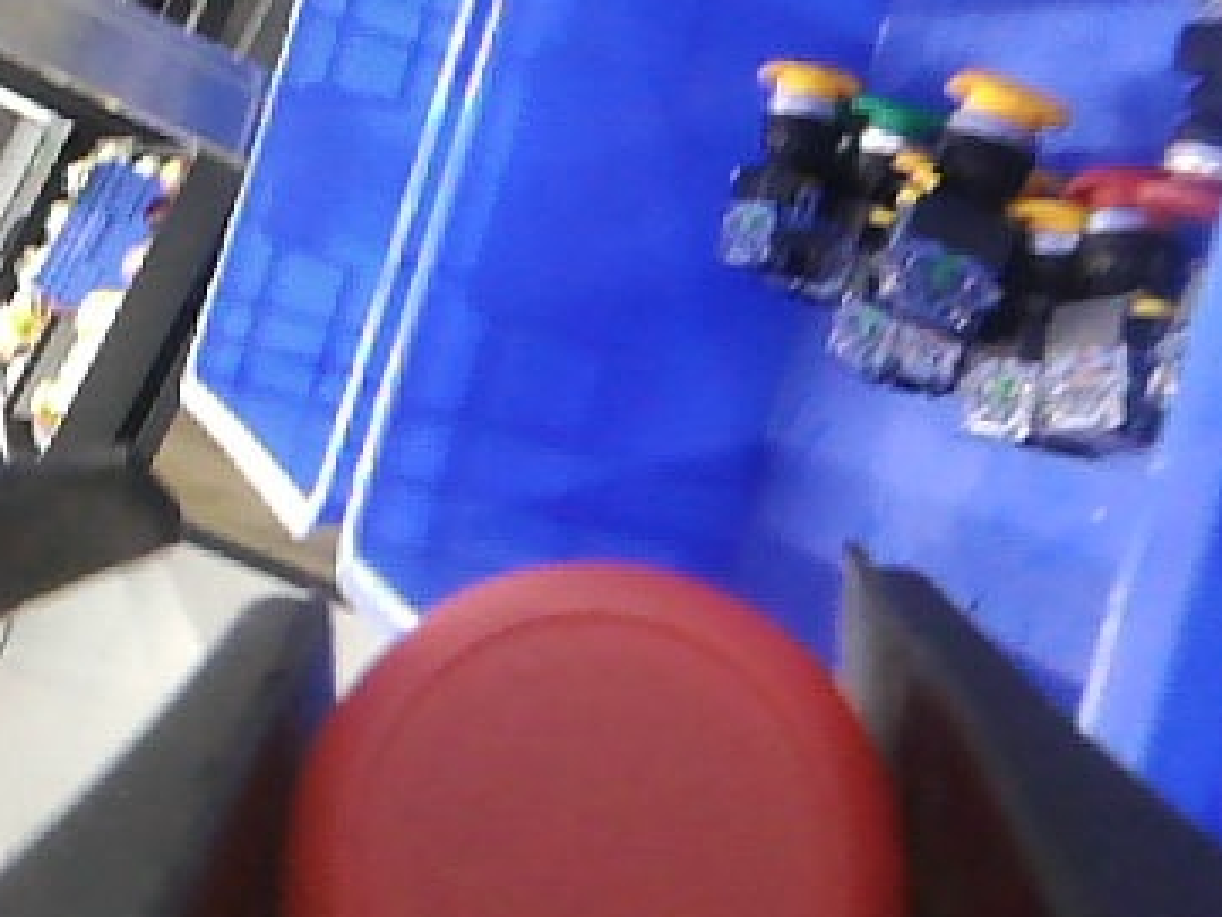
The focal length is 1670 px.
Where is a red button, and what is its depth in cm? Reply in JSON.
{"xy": [602, 867], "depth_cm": 9.6}
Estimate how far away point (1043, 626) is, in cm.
50.3
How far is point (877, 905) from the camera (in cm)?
9.6
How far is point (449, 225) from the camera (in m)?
0.628
